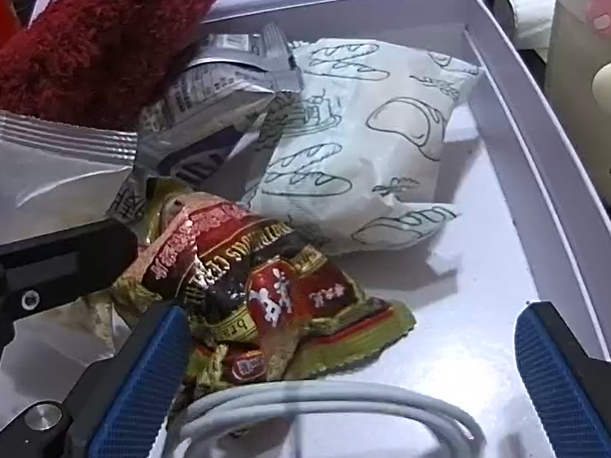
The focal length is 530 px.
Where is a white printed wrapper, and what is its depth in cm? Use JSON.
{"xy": [347, 156], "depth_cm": 16.6}
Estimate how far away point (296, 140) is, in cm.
17.6
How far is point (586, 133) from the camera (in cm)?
16.4
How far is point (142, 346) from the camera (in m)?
0.091
